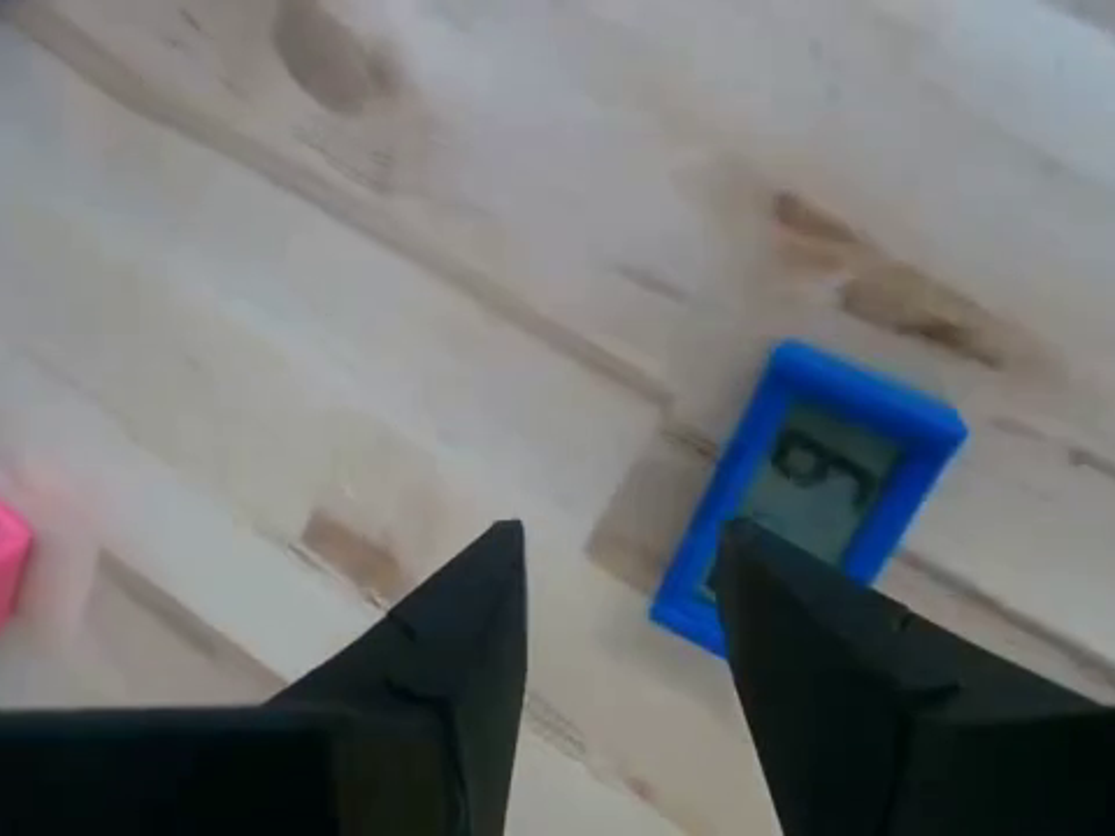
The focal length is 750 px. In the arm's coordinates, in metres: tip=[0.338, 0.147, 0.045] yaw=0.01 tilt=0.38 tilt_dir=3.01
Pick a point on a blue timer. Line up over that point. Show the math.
Blue timer: pixel (811, 493)
Spot straight below the gripper: (709, 434)
Error right in the picture ≈ 0.022 m
Error up in the picture ≈ -0.009 m
Picture right, in the arm's axes = (cos(yaw), sin(yaw)) = (cos(0.01), sin(0.01)) = (1.000, 0.010)
Picture up, in the arm's axes = (-sin(yaw), cos(yaw)) = (-0.010, 1.000)
Move = error right × picture right + error up × picture up = 0.022 × (1.000, 0.010) + (-0.009) × (-0.010, 1.000) = (0.022, -0.009) m
New position = tip + move = (0.338, 0.147) + (0.022, -0.009) = (0.360, 0.138) m
Distance to move = √(0.022² + (-0.009)²) = 0.024 m
Already lined up (within 0.02 m)? 0.024 ≥ 0.02, so no
